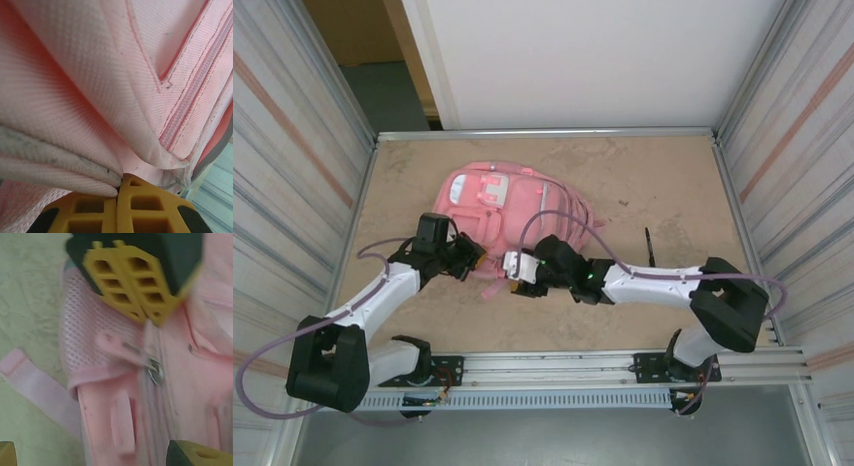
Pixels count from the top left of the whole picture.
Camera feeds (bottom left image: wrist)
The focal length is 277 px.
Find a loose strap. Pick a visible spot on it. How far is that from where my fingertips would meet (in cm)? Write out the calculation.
Where the fingertips would meet: pixel (93, 453), depth: about 9.4 cm
Loose strap: pixel (40, 387), depth: about 21.3 cm
Forward = object depth - fingertip depth = 21.3 - 9.4 = 11.9 cm
Right of the fingertips: about -4.0 cm
Down from the fingertips: about -0.8 cm
Straight-line distance = sqrt(forward^2 + right^2 + down^2) = sqrt(11.9^2 + (-4.0)^2 + (-0.8)^2) = 12.6 cm
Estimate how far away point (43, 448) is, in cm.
19.5
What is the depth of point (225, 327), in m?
0.17
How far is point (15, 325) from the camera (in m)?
0.23
